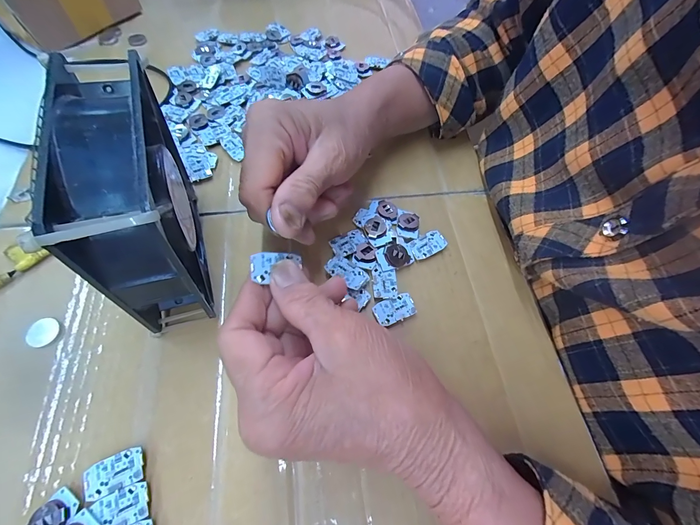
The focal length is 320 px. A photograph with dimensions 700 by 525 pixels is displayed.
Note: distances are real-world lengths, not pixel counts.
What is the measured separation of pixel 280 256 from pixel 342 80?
243mm

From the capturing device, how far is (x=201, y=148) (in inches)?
11.41

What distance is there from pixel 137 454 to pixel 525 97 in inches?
14.15

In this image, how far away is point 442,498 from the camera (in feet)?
0.420

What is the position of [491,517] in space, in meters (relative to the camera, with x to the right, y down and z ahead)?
(0.054, 0.097, 0.122)

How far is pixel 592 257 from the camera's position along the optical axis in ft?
0.633

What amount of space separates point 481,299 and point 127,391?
0.816ft

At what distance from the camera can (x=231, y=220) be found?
265 millimetres

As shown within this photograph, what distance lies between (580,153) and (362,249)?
0.157m

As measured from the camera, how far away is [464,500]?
0.409ft

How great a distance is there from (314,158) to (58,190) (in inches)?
4.70

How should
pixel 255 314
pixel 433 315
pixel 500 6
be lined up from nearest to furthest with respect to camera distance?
pixel 255 314, pixel 433 315, pixel 500 6

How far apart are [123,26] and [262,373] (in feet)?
1.543

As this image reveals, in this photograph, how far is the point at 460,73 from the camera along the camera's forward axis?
26.8 cm

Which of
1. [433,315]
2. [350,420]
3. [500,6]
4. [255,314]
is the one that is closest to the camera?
[350,420]

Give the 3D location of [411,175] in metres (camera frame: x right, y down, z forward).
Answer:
(0.058, -0.082, 0.300)

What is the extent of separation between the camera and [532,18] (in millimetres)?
260

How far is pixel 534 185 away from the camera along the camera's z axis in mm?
241

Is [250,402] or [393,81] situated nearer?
[250,402]

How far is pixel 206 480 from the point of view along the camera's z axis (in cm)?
18.3

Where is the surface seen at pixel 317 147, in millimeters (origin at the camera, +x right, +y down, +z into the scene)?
(-20, -69, 193)

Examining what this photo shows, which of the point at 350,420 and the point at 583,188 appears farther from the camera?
the point at 583,188

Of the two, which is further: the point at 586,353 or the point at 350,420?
the point at 586,353
